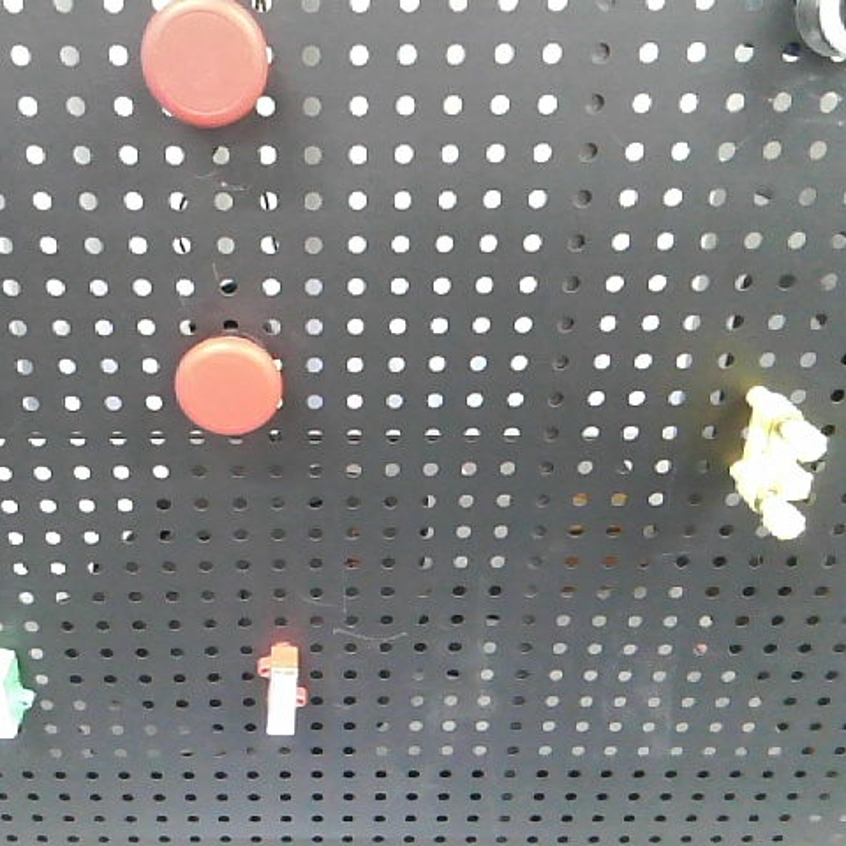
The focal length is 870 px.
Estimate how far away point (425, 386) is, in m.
0.339
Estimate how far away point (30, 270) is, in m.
0.316
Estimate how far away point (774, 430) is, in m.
0.320
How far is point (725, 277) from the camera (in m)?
0.321
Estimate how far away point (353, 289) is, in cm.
32.1
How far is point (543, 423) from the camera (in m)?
0.346
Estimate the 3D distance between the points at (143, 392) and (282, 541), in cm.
8.9
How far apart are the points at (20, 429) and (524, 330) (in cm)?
20.0
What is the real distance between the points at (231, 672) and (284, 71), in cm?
26.0
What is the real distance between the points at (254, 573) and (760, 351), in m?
0.223
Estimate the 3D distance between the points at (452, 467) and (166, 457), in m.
0.116
